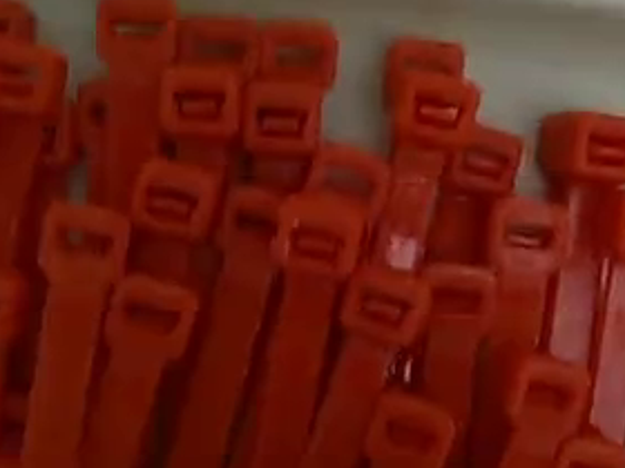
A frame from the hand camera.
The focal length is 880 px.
depth reading for the tray at (534, 32) (mm) = 108
Distance (the surface at (474, 255), the tray at (534, 32)) (mm) = 29
the surface at (88, 413) distance from viewpoint (mm) = 97
